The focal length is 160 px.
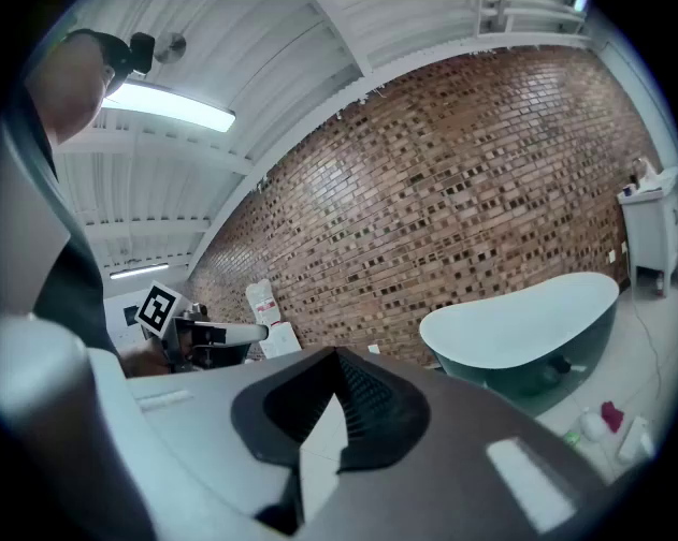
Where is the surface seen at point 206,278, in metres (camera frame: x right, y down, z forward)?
(-2.568, 0.172, 2.651)

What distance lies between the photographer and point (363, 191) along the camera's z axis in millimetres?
1158

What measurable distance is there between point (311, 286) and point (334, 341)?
588 mm

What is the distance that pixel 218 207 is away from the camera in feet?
7.447

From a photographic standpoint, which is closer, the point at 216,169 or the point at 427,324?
the point at 427,324

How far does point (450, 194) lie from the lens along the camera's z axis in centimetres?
90.3

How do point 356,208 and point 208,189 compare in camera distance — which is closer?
point 356,208

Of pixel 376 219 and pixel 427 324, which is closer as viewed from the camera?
pixel 427 324

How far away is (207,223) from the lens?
2381mm

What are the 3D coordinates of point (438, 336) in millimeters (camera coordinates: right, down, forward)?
(546, 365, 779)

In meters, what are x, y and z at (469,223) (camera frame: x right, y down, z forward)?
(0.860, -0.304, 0.884)

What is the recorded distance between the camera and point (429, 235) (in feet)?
3.331

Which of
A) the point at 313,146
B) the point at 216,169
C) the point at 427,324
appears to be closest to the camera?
the point at 427,324

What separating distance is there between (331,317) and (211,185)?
2345mm

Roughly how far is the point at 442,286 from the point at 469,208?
557mm

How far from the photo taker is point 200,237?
270.1cm

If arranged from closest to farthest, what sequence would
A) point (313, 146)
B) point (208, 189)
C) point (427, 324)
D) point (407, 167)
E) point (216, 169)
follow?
point (427, 324) → point (407, 167) → point (313, 146) → point (216, 169) → point (208, 189)

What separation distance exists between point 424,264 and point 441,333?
18.53 inches

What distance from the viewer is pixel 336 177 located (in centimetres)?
122.7

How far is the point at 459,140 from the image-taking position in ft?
2.582

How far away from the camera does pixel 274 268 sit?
5.571 ft

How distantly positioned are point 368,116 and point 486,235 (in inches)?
50.52

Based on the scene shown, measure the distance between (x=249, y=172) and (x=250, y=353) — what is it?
8.779ft
